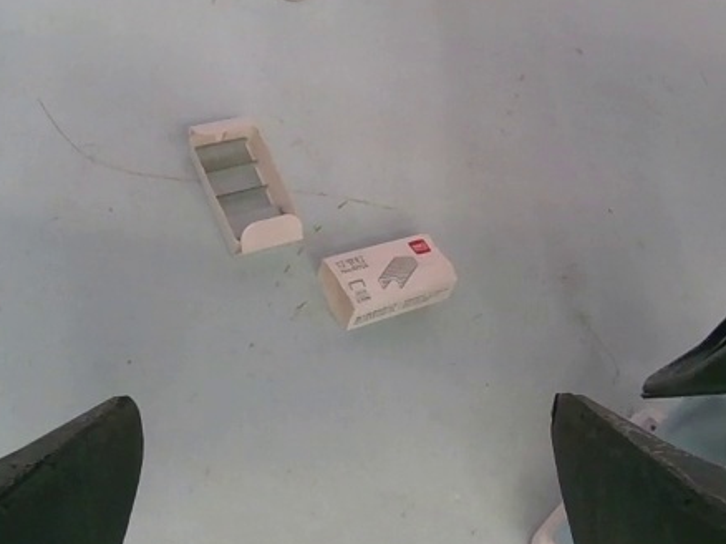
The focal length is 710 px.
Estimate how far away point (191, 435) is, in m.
0.275
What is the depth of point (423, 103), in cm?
38.1
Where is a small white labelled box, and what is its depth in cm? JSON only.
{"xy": [392, 277], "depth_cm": 30.7}
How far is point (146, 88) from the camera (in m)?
0.324
